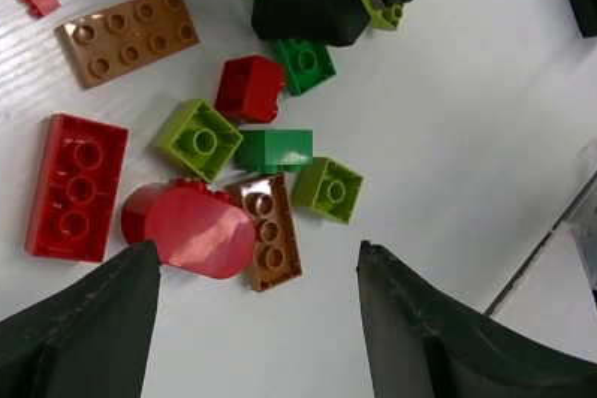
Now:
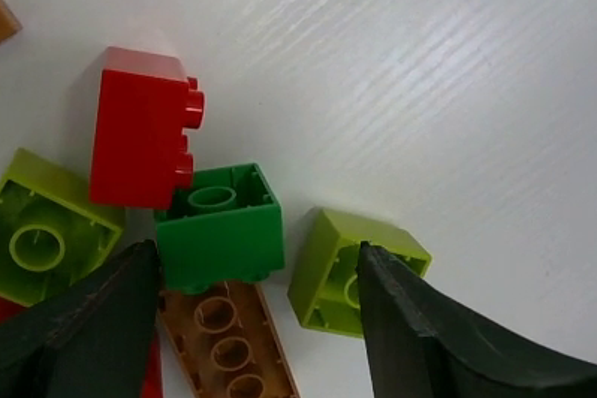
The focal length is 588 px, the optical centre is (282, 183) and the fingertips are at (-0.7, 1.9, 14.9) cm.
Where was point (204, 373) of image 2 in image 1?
[257, 241]
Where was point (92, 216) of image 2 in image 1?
[232, 127]
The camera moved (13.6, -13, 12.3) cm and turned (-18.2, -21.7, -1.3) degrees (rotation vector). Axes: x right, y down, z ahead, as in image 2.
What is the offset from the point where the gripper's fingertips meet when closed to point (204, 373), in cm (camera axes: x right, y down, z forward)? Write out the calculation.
Same point in image 1: (257, 241)
Lens distortion: small
Corrected for the turn = (257, 241) rotated by (18.2, 21.7, 1.3) degrees = (492, 49)
Shift in y = 49 - 373 = -324 px
Pixels from centre = 49 - 183 = -134 px
Depth = (focal length × move down - pixels from centre × move ahead) / shift = (588 × (-13) - (-134) × 12.3) / (-324) = (-7644 - (-1648.2)) / (-324) = -5995.8 / (-324) = 18.5 cm
Right of the camera = (x - centre x) × depth / focal length = (204 - 282) × 18.5 / 588 = -2.5 cm
Down from the camera = (y - centre y) × depth / focal length = (373 - 183) × 18.5 / 588 = 6.0 cm
Offset = (right, down, depth) - fingertips = (-2.5, 6.0, 18.5) - (-0.7, 1.9, 14.9) = (-1.8, 4.1, 3.6) cm
Between the fingers? no
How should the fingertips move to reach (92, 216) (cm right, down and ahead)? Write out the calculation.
Same point in image 1: (232, 127)
Lens distortion: small
Corrected for the turn = (232, 127) rotated by (18.2, 21.7, 1.3) degrees = (472, -82)
Shift in x = 472 - 92 = 380 px
Pixels from centre = 472 - 282 = 190 px
Depth = (focal length × move right - pixels from centre × move ahead) / shift = (588 × 13.6 - 190 × 12.3) / 380 = (7996.8 - 2337) / 380 = 5659.8 / 380 = 14.9 cm
Right of the camera = (x - centre x) × depth / focal length = (92 - 282) × 14.9 / 588 = -4.8 cm
Down from the camera = (y - centre y) × depth / focal length = (216 - 183) × 14.9 / 588 = 0.8 cm
Offset = (right, down, depth) - fingertips = (-4.8, 0.8, 14.9) - (-0.7, 1.9, 14.9) = (-4.1, -1.1, 0.0) cm
Between the fingers? maybe
